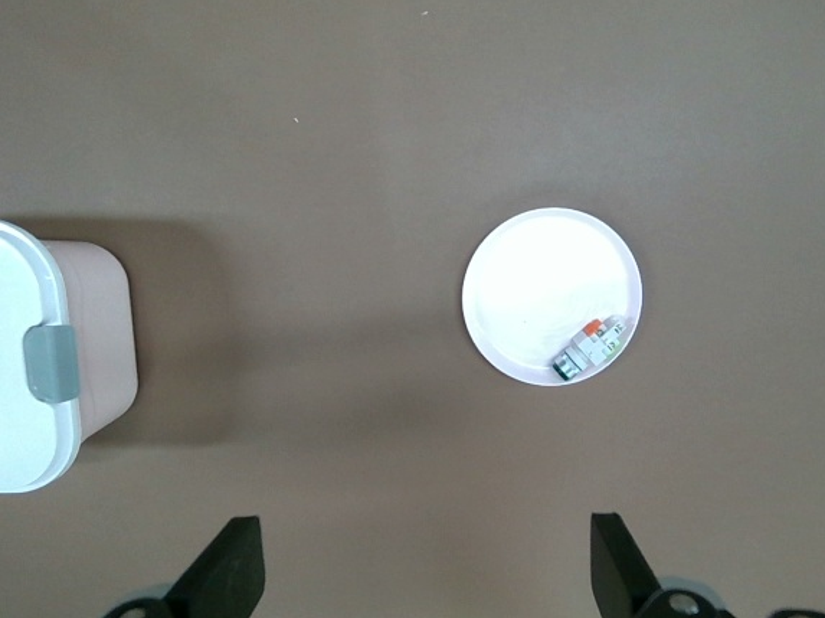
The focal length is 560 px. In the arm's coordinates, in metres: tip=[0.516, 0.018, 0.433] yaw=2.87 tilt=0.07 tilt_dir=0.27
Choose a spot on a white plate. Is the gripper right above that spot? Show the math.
White plate: at (552, 270)
Going straight down, the gripper lands at: (475, 316)
Offset right in the image ≈ 0.080 m
Offset up in the image ≈ 0.047 m
Image right, in the arm's axes = (cos(yaw), sin(yaw)) = (cos(2.87), sin(2.87)) = (-0.963, 0.268)
Image up, in the arm's axes = (-sin(yaw), cos(yaw)) = (-0.268, -0.963)
Move = offset right × image right + offset up × image up = 0.080 × (-0.963, 0.268) + 0.047 × (-0.268, -0.963) = (-0.090, -0.024) m
New position = tip + move = (0.516, 0.018) + (-0.090, -0.024) = (0.426, -0.006) m
Length of the move = √((-0.090)² + (-0.024)²) = 0.093 m
Lined up (within 0.02 m)? 0.093 ≥ 0.02, so no
